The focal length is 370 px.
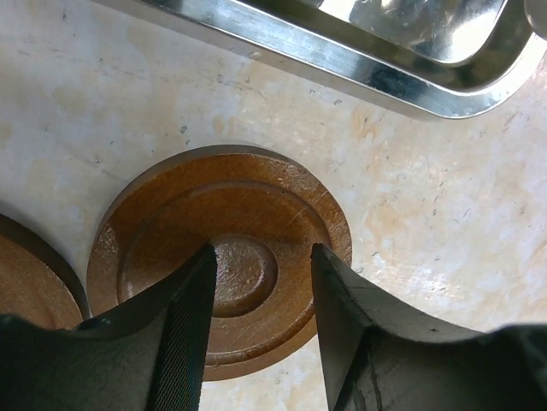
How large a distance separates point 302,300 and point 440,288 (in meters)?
0.088

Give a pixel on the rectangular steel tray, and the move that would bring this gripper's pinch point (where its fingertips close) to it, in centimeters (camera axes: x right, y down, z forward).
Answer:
(373, 78), offset (4.1, -6.5, -1.5)

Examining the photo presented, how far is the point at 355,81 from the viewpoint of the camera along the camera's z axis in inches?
5.20

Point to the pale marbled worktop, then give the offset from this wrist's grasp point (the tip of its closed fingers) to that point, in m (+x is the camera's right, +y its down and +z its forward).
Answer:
(23, 111), offset (-0.077, -0.050, -0.032)

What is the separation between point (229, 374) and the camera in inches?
6.77

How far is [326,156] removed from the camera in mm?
154

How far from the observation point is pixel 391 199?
0.565ft

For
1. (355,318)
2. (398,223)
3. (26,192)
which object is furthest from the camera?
(398,223)

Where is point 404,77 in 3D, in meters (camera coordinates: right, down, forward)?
(0.049, -0.048, 0.139)

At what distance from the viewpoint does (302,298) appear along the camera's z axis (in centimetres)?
16.6

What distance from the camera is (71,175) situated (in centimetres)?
12.9

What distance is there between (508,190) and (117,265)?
0.189m

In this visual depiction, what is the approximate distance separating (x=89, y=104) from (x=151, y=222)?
46 millimetres

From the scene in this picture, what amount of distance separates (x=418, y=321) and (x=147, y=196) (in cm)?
9.8

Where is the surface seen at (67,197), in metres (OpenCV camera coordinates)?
(-0.075, -0.003, 0.131)

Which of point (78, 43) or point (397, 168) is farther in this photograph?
point (397, 168)

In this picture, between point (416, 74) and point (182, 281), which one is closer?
point (182, 281)

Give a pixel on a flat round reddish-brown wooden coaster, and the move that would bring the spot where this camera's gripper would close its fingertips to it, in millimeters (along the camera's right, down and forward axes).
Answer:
(236, 193), offset (-10, -24, -10)

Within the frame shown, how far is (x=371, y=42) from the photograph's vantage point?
13.5 cm

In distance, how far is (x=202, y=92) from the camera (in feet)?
0.427
